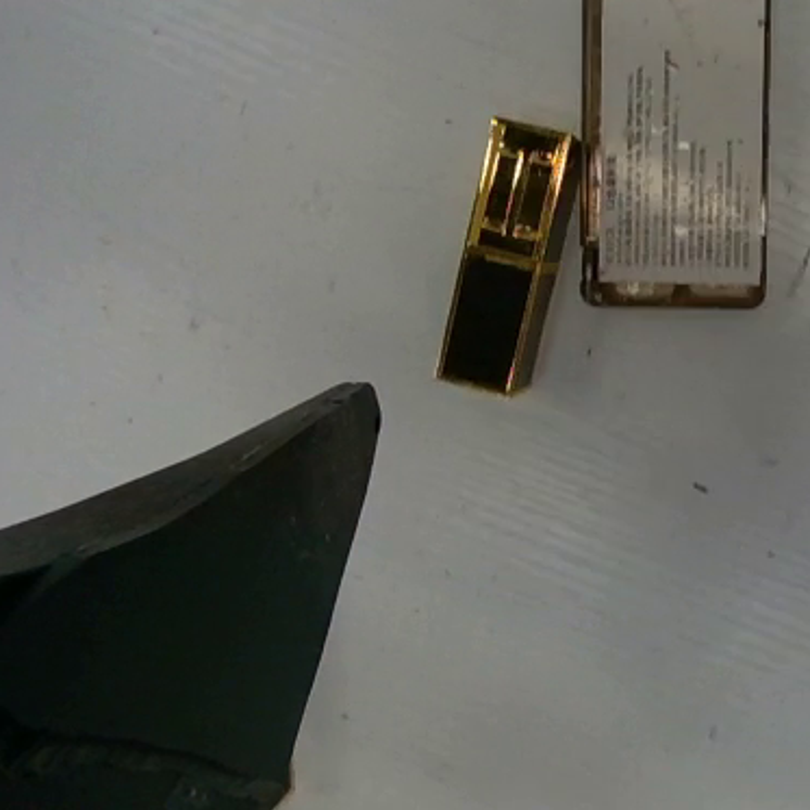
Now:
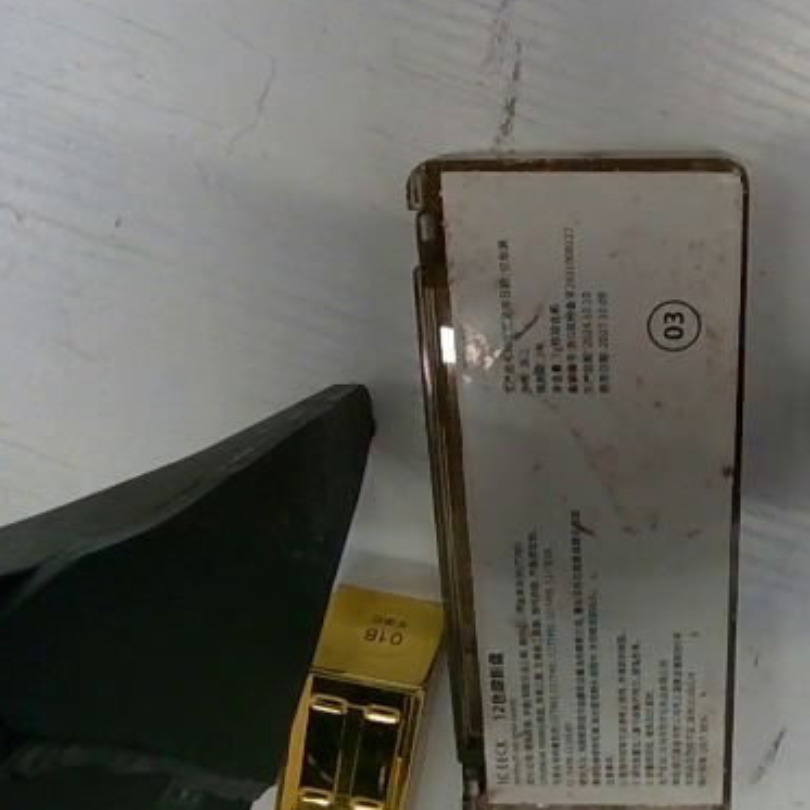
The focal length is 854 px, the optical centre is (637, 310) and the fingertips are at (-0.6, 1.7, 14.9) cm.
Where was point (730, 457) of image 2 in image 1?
[762, 13]
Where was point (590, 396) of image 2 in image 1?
out of view
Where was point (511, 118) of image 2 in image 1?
out of view
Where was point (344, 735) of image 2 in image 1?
[516, 176]
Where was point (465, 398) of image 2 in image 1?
out of view
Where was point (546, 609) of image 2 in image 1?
[645, 122]
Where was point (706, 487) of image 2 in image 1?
[747, 33]
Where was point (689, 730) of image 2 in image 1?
[736, 220]
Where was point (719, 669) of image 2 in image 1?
[757, 171]
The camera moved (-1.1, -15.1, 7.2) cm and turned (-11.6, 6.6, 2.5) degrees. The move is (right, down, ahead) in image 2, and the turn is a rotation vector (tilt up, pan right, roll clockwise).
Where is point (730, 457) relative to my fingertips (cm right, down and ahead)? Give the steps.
Same point in image 1: (762, 13)
Lens distortion: small
With the camera's turn undone = (762, 13) rotated by (11.6, -6.6, -2.5) degrees = (652, -198)
Shift in y = -198 − 457 = -655 px
Pixels from centre = -198 − 310 = -508 px
Depth = (focal length × move down − pixels from centre × move ahead) ÷ shift = (854 × (-15.1) − (-508) × 7.2) ÷ (-655) = (-12895.4 − (-3657.6)) ÷ (-655) = -9237.8 ÷ (-655) = 14.1 cm
Right of the camera = (x − centre x) × depth ÷ focal length = (730 − 637) × 14.1 ÷ 854 = 1.5 cm
Down from the camera = (y − centre y) × depth ÷ focal length = (457 − 310) × 14.1 ÷ 854 = 2.4 cm
From the fingertips = (right, down, depth) − fingertips = (1.5, 2.4, 14.1) − (-0.6, 1.7, 14.9) = (2.1, 0.7, -0.8) cm
Between the fingers? maybe
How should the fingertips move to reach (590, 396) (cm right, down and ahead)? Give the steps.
Same point in image 1: out of view, so can't triangulate
Depth ≈ 13.7 cm
Right of the camera = (x − centre x) × depth ÷ focal length = (590 − 637) × 13.7 ÷ 854 = -0.8 cm
Down from the camera = (y − centre y) × depth ÷ focal length = (396 − 310) × 13.7 ÷ 854 = 1.4 cm
From the fingertips = (right, down, depth) − fingertips = (-0.8, 1.4, 13.7) − (-0.6, 1.7, 14.9) = (-0.2, -0.3, -1.2) cm
Between the fingers? maybe
